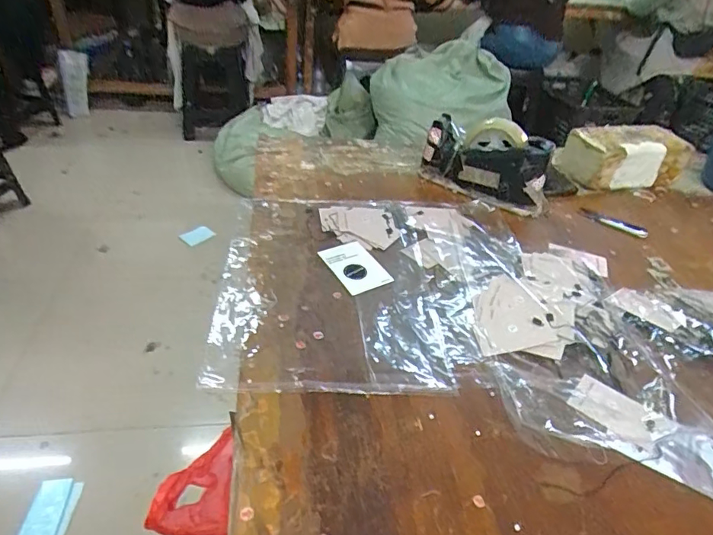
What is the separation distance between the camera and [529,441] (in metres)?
0.438

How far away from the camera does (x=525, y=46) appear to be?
2156mm

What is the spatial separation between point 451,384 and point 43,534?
0.999 meters

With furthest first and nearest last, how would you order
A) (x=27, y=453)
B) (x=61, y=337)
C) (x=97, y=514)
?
(x=61, y=337) → (x=27, y=453) → (x=97, y=514)

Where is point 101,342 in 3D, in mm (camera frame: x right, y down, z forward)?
(-778, 229, 1497)

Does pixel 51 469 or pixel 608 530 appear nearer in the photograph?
pixel 608 530

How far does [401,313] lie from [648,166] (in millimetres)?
572

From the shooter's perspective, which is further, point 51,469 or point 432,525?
point 51,469

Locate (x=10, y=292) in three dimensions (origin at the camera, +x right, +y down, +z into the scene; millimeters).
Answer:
(-1146, 82, 1621)

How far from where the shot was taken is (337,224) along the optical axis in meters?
0.685

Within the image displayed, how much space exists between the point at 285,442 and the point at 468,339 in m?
0.230

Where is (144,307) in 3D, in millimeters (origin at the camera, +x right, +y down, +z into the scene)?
(-692, 130, 1598)

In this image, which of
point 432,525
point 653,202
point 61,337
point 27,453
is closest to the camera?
point 432,525

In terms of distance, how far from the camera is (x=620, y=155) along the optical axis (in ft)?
2.643

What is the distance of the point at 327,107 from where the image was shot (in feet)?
7.162

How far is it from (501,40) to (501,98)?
356 millimetres

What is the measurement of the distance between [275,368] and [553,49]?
7.288 feet

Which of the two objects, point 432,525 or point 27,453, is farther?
point 27,453

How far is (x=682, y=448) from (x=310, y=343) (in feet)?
1.194

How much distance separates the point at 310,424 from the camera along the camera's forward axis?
1.420 feet

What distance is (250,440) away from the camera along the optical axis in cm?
41.9

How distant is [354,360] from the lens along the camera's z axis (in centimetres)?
49.7

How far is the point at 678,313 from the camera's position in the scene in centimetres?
57.1
